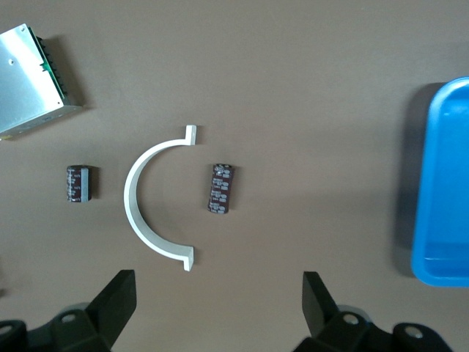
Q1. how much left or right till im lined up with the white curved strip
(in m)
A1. left 0.077 metres

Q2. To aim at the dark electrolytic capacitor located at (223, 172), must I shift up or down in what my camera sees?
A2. up

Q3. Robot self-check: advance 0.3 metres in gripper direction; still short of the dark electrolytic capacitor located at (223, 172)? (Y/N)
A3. N

